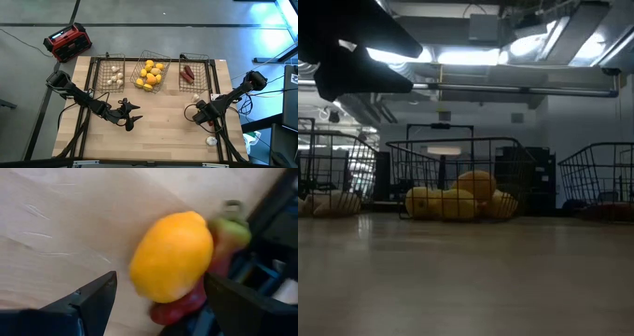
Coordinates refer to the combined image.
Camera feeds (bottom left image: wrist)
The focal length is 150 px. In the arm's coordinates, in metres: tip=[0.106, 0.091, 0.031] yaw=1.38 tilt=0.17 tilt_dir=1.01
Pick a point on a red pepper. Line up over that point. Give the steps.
Red pepper: at (187, 303)
Where the gripper would land: (164, 278)
Error right in the picture ≈ 0.022 m
Error up in the picture ≈ -0.028 m
Picture right, in the arm's axes = (cos(yaw), sin(yaw)) = (cos(1.38), sin(1.38)) = (0.190, 0.982)
Picture up, in the arm's axes = (-sin(yaw), cos(yaw)) = (-0.982, 0.190)
Move = error right × picture right + error up × picture up = 0.022 × (0.190, 0.982) + (-0.028) × (-0.982, 0.190) = (0.032, 0.016) m
Target = tip + move = (0.106, 0.091) + (0.032, 0.016) = (0.138, 0.107) m
Length of the move = √(0.032² + 0.016²) = 0.036 m
Lined up before the move (within 0.02 m)? 0.036 ≥ 0.02, so no
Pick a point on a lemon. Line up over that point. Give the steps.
Lemon: at (171, 255)
Where the gripper would land: (164, 278)
Error right in the picture ≈ 0.003 m
Error up in the picture ≈ 0.020 m
Picture right, in the arm's axes = (cos(yaw), sin(yaw)) = (cos(1.38), sin(1.38)) = (0.190, 0.982)
Picture up, in the arm's axes = (-sin(yaw), cos(yaw)) = (-0.982, 0.190)
Move = error right × picture right + error up × picture up = 0.003 × (0.190, 0.982) + 0.020 × (-0.982, 0.190) = (-0.019, 0.007) m
Target = tip + move = (0.106, 0.091) + (-0.019, 0.007) = (0.087, 0.098) m
Length of the move = √((-0.019)² + 0.007²) = 0.02025 m
Lined up before the move (within 0.02 m)? 0.02025 ≥ 0.02, so no
